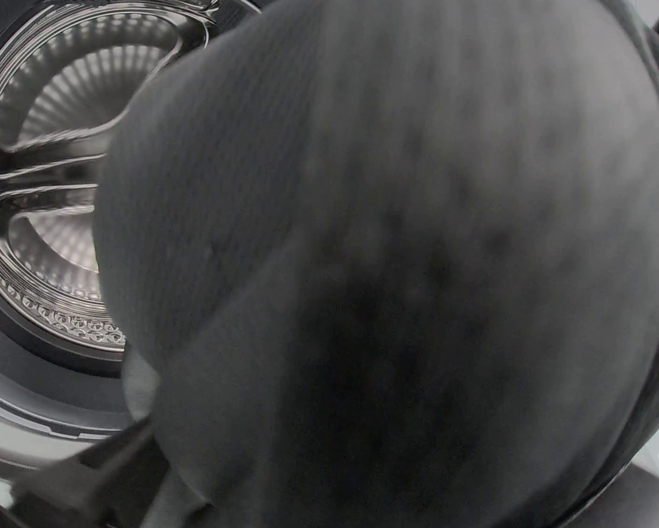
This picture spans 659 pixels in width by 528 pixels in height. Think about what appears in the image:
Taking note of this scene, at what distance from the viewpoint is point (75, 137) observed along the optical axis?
0.188 m

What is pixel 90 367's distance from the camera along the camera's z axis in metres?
0.115

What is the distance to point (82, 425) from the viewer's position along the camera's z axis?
0.079m

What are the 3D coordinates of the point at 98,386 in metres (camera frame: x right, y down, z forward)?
(-0.152, 0.083, 0.107)

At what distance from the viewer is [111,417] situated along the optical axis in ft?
0.317

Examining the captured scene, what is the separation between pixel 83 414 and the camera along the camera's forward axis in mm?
81

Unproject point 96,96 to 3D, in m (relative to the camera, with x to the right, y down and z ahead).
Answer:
(-0.292, -0.229, 0.192)

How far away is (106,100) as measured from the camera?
0.667 feet

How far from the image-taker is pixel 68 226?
8.84 inches

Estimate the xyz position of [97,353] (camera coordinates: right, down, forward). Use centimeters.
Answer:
(-17.5, 6.9, 12.8)

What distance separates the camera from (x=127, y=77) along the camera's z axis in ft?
0.702

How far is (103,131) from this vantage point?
0.210m
